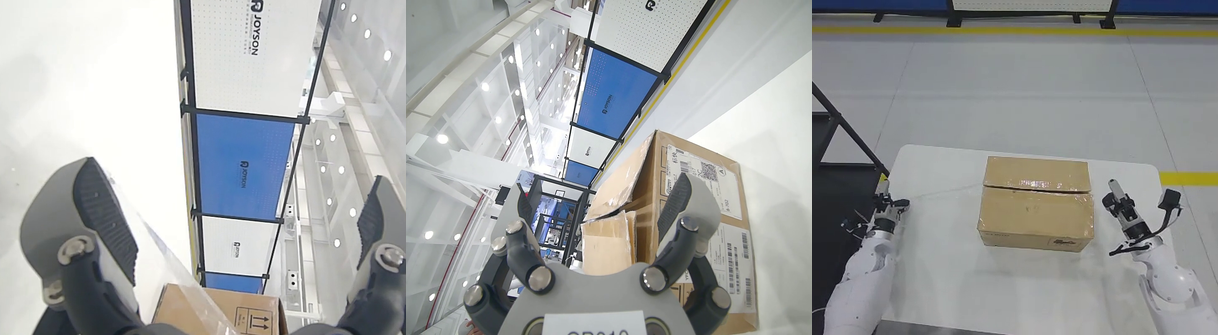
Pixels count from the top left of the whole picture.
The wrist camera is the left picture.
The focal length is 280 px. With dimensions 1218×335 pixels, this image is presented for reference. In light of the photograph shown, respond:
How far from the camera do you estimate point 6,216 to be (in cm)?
12.9

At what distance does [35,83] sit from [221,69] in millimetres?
2297

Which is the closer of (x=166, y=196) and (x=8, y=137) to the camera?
(x=8, y=137)

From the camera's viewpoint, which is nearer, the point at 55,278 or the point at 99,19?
the point at 55,278

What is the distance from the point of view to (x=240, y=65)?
2227 mm

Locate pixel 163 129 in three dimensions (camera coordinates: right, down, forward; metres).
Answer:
(-0.044, -0.043, 0.320)

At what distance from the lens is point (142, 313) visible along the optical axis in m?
0.322

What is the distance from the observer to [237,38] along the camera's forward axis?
2087 mm

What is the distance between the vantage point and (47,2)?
5.42 inches

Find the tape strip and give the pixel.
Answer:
(174, 261)

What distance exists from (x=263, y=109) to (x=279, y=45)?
1.877 ft

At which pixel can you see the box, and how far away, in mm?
[178,309], 367 mm

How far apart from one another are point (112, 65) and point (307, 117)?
2.413 m

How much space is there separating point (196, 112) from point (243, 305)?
2341 mm

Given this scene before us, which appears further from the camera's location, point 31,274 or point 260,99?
point 260,99

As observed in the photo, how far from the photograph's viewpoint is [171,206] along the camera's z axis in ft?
1.269

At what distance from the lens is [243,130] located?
2623 millimetres

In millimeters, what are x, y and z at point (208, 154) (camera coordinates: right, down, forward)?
(60, -136, 2880)

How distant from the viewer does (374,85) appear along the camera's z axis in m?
10.071
